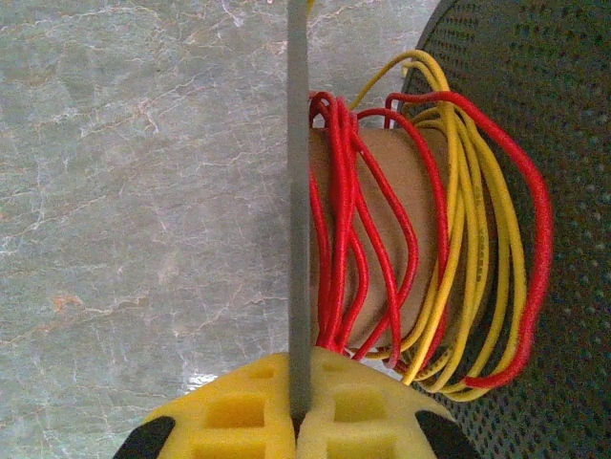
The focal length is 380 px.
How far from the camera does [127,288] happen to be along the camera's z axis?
0.259 metres

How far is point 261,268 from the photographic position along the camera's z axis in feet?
0.853

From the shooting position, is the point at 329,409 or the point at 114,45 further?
the point at 114,45

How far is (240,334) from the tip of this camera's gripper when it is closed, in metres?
0.182

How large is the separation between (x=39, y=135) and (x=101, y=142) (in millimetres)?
41

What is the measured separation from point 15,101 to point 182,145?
0.111m

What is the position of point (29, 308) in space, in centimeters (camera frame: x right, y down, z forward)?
(-19.0, 5.4, 25.9)

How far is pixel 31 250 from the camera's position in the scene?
254 mm

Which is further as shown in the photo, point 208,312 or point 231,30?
point 208,312

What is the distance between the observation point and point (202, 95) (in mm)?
245

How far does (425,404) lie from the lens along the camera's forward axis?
64 mm

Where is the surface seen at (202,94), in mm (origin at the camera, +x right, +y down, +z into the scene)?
(-64, -89, 245)

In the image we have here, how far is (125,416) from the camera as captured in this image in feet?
0.888

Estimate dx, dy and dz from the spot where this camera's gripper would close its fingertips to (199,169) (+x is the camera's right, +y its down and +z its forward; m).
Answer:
(-0.069, -0.075, 0.157)

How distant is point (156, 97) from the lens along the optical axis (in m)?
0.244

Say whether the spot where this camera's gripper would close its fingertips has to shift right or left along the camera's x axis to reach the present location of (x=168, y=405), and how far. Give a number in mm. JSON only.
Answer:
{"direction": "left", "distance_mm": 25}

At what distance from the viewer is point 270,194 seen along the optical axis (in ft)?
0.832

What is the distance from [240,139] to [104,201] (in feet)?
0.330

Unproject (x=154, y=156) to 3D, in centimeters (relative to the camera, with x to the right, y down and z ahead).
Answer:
(-9.8, -4.9, 24.9)

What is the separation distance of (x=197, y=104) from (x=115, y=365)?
0.191 metres

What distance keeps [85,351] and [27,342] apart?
0.041 metres

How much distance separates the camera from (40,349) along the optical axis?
0.263 m

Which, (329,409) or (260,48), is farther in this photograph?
(260,48)

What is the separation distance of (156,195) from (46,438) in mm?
197

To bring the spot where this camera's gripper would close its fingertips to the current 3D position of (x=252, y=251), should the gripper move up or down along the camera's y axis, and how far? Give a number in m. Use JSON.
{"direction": "up", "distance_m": 0.021}
